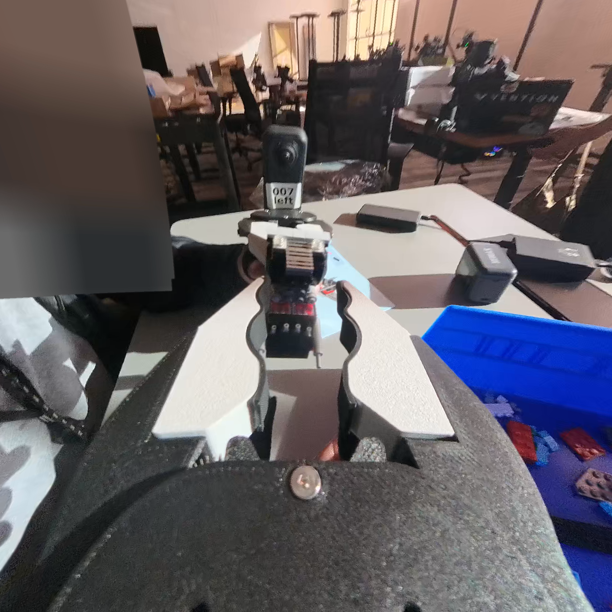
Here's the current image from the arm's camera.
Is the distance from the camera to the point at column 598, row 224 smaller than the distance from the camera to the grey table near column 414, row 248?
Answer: Nope.
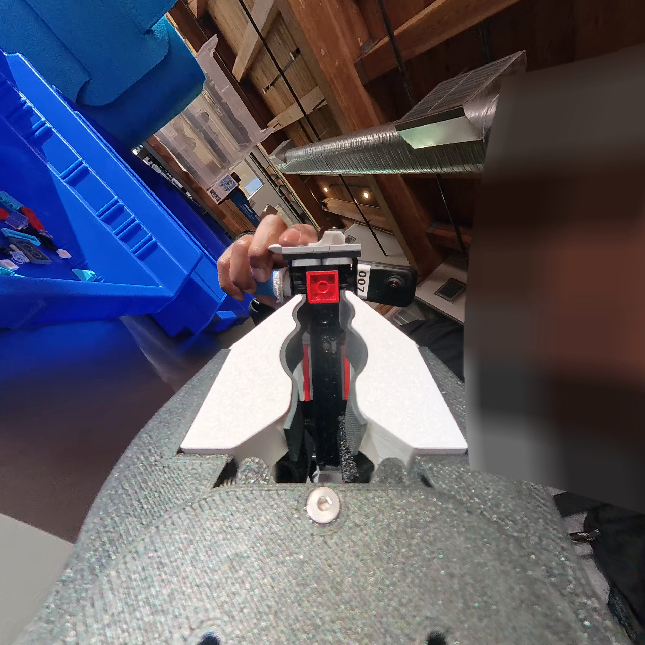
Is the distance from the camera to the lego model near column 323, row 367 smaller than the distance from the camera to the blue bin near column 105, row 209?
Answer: Yep.
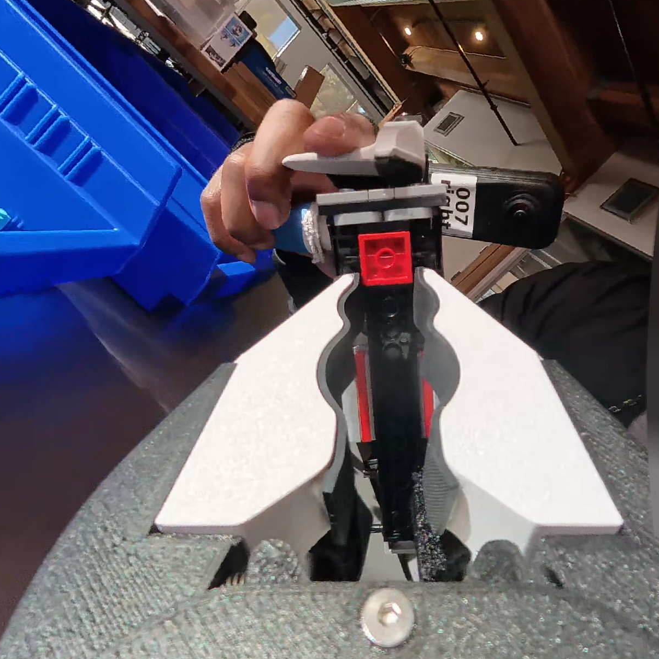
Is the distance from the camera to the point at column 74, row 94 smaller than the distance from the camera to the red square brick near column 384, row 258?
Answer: Nope.
